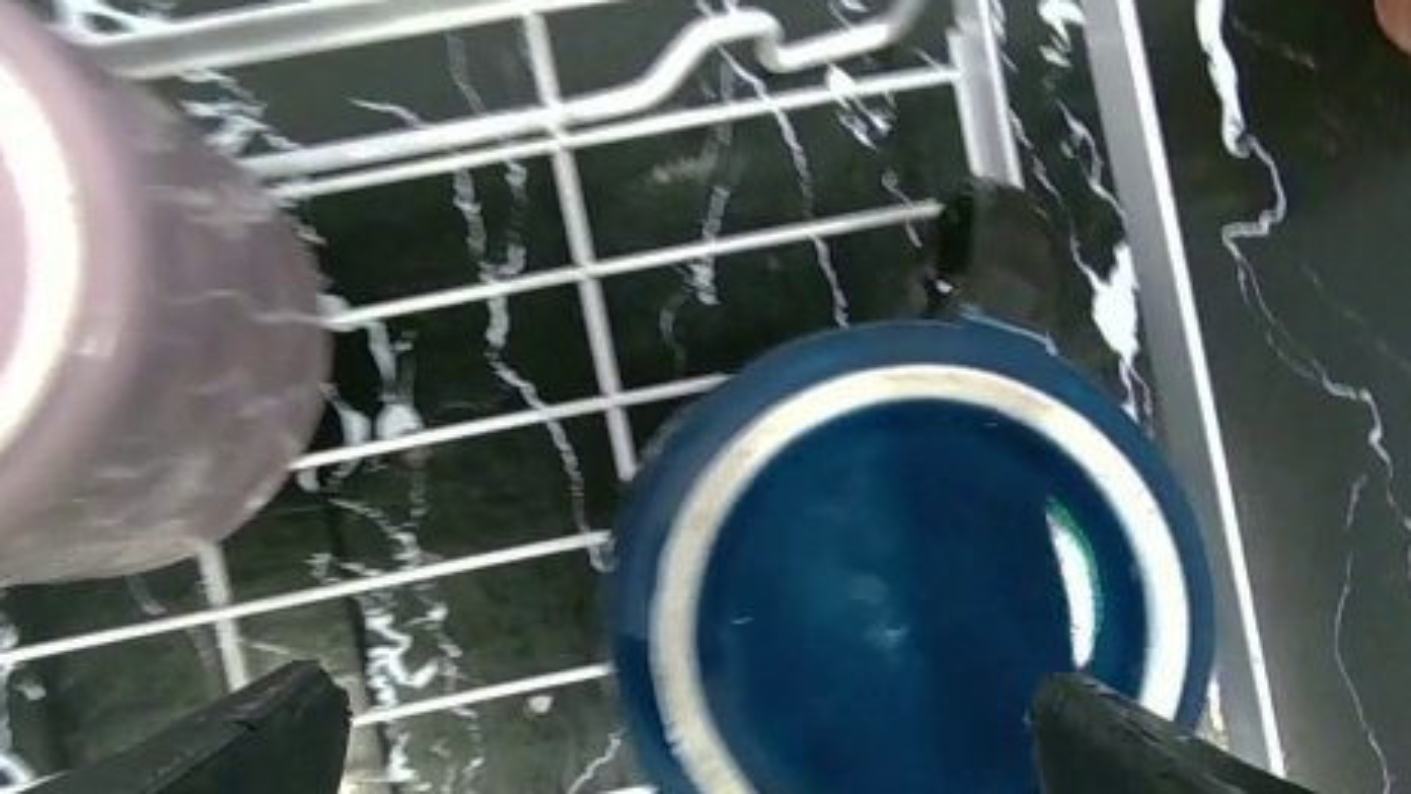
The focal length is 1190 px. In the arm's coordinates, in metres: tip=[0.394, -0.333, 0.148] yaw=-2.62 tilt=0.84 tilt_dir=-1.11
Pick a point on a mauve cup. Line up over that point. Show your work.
Mauve cup: pixel (31, 345)
Spot straight below the gripper: (693, 688)
Gap right in the image ≈ -0.082 m
Gap up in the image ≈ 0.042 m
Image right, in the arm's axes = (cos(yaw), sin(yaw)) = (cos(-2.62), sin(-2.62)) = (-0.867, -0.498)
Image up, in the arm's axes = (-sin(yaw), cos(yaw)) = (0.498, -0.867)
Move = gap right * image right + gap up * image up = -0.082 * (-0.867, -0.498) + 0.042 * (0.498, -0.867) = (0.092, 0.004) m
Goal = tip + move = (0.394, -0.333) + (0.092, 0.004) = (0.486, -0.329) m
Distance to move = sqrt(0.092^2 + 0.004^2) = 0.092 m
Lined up already (within 0.02 m)? 0.092 >= 0.02, so no
